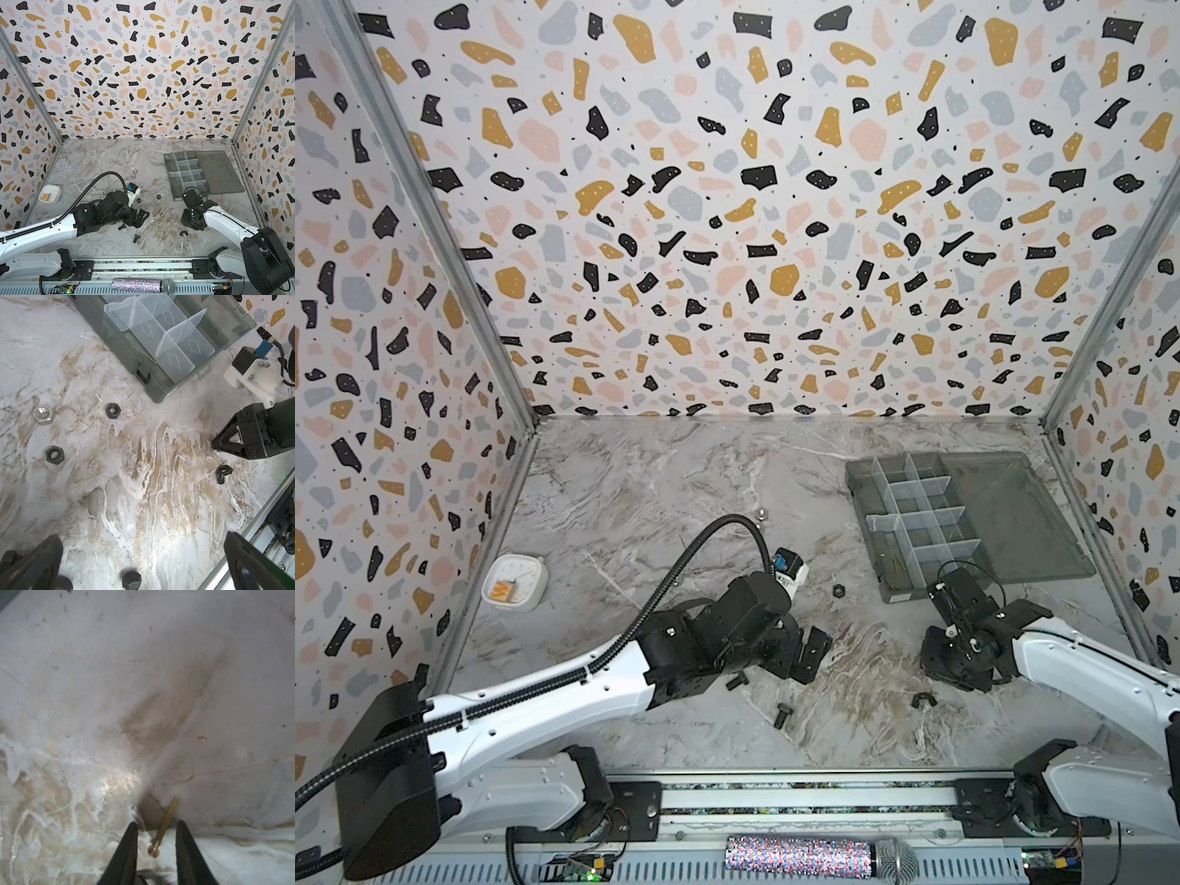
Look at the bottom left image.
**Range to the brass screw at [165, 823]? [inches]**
3.8 in

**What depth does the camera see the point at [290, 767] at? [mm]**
72 mm

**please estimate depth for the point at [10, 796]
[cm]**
11.5 cm

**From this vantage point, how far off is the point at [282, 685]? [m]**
0.064 m

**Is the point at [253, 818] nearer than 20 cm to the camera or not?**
yes

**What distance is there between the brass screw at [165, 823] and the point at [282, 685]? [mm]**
86 mm

